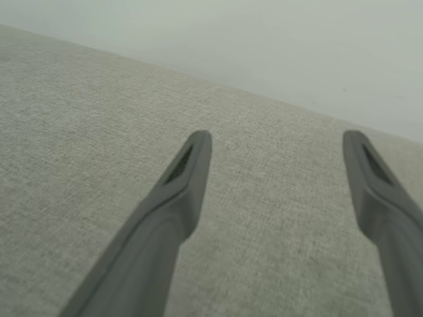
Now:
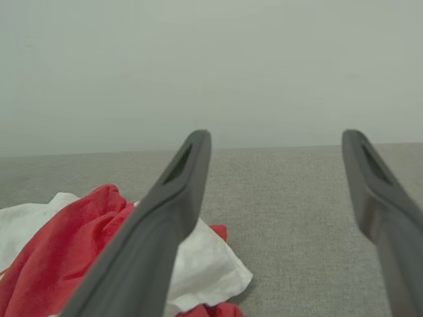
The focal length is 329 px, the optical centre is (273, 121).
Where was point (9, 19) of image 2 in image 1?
out of view
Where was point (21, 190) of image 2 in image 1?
out of view
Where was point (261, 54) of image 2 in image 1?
out of view
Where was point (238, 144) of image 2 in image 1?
[336, 116]
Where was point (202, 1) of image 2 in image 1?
out of view
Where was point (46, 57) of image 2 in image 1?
out of view
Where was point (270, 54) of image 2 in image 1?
out of view
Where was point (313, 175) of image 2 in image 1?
out of view
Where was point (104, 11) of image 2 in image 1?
out of view
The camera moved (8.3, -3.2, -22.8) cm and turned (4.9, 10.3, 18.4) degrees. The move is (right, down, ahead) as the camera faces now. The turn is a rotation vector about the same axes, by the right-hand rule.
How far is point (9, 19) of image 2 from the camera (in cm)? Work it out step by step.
In image 1: out of view, so can't triangulate
Estimated depth ≈ 63.5 cm
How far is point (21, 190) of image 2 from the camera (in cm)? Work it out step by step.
In image 1: out of view, so can't triangulate
Estimated depth ≈ 42.2 cm
